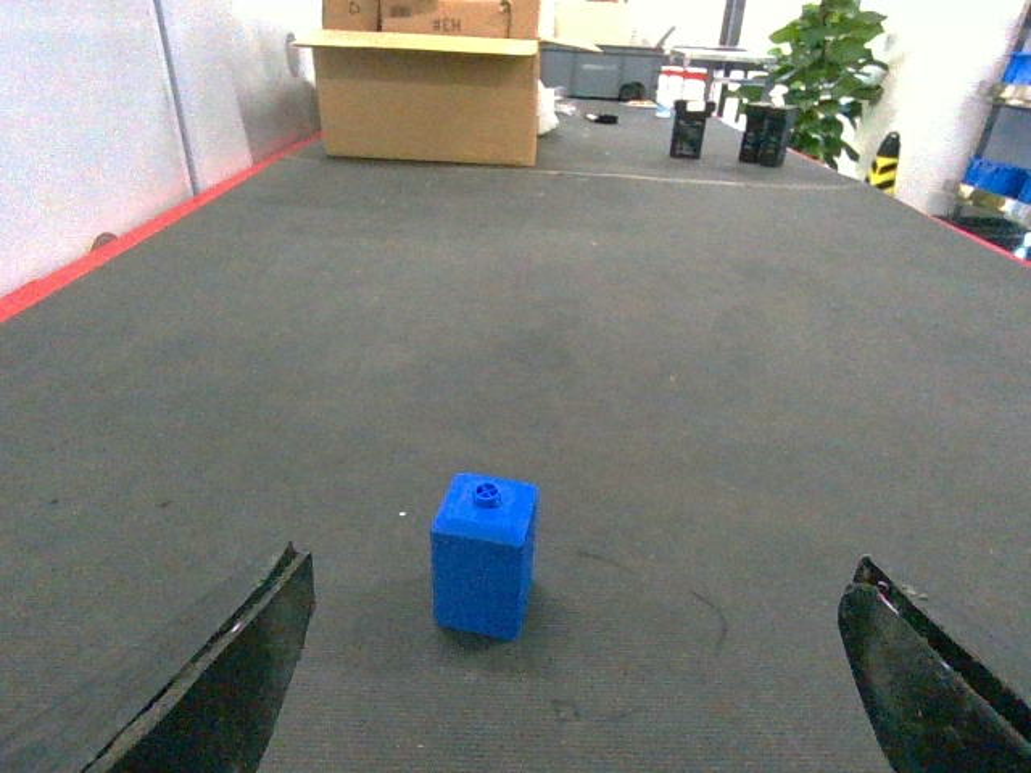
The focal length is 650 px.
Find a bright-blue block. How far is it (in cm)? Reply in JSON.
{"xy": [485, 524], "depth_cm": 30.4}
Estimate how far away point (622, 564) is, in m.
0.38
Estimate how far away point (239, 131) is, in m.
1.23
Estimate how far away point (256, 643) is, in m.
0.08
